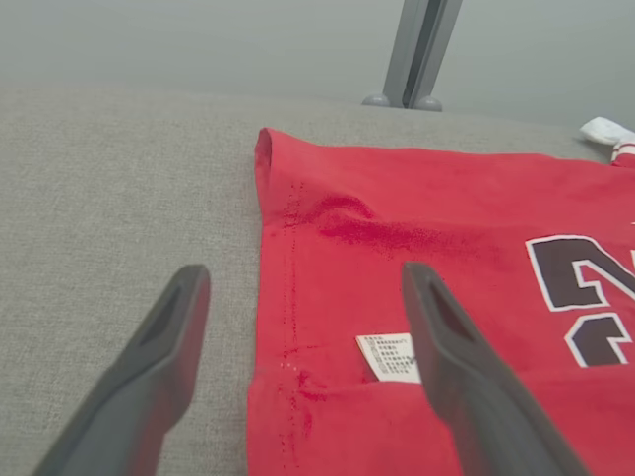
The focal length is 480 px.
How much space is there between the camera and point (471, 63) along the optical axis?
67.2cm

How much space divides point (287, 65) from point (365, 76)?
11.0 centimetres

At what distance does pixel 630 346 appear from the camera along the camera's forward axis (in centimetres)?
21.6

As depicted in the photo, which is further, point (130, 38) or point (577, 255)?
point (130, 38)

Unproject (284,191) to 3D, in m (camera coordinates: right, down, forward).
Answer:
(-0.017, -0.025, 0.253)

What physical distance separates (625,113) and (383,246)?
656 mm

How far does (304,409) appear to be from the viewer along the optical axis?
0.565 ft

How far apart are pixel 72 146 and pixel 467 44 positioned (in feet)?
1.768

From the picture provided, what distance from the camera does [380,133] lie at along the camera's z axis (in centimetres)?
37.1

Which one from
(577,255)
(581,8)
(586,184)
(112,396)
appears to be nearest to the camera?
(112,396)

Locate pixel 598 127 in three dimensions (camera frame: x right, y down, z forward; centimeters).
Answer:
(23.1, -9.1, 39.3)

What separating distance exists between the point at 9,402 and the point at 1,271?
0.073 meters

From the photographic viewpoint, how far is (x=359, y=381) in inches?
7.76

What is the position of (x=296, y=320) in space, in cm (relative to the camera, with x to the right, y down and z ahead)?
(-0.9, 3.7, 21.8)

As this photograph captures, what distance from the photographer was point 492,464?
64mm

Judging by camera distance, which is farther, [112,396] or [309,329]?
[309,329]

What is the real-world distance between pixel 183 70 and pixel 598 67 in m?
0.579

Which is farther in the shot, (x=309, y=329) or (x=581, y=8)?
(x=581, y=8)

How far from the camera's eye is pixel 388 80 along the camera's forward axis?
26.93 inches

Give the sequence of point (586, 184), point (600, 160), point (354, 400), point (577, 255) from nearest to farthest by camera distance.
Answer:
point (354, 400)
point (577, 255)
point (586, 184)
point (600, 160)

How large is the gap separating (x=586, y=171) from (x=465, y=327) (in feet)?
0.975

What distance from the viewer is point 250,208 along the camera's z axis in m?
0.277

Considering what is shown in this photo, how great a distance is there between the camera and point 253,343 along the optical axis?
211 mm
